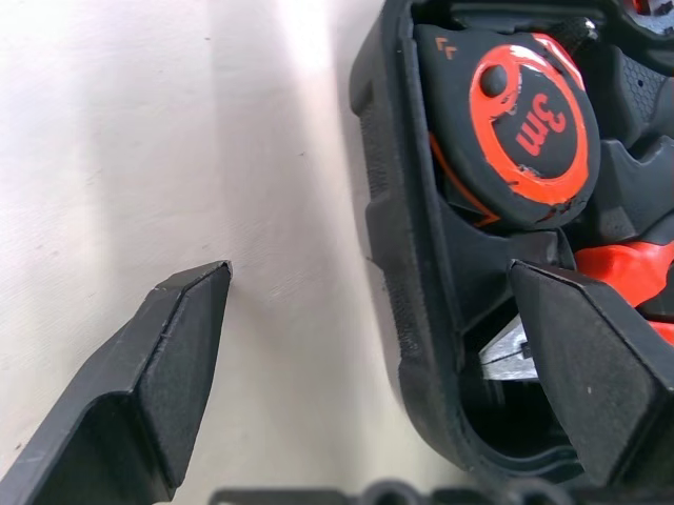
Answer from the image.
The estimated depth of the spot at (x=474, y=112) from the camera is 102 mm.
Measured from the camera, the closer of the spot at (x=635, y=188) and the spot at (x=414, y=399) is the spot at (x=414, y=399).
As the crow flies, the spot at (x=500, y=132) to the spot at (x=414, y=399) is 71 mm.
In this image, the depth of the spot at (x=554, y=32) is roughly 132 mm.
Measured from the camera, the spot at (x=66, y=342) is 95 mm away.
